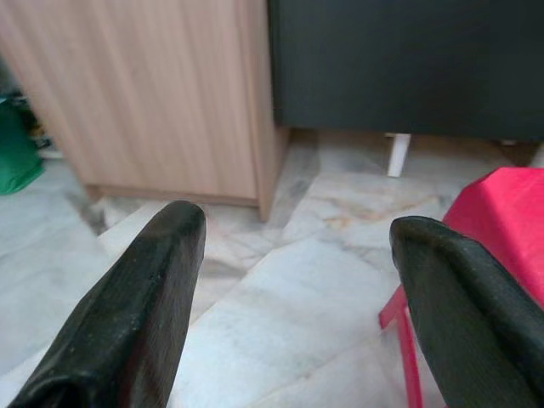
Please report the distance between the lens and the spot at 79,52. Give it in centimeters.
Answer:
73.1 cm.
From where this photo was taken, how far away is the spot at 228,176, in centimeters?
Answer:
89.2 cm.
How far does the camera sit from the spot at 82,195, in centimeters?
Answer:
111.0 cm.
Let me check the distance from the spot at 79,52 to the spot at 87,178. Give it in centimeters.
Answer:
38.8 cm.
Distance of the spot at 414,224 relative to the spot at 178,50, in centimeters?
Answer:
70.1 cm.
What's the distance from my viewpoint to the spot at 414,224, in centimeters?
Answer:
9.1 cm.
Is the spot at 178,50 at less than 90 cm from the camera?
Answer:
Yes.
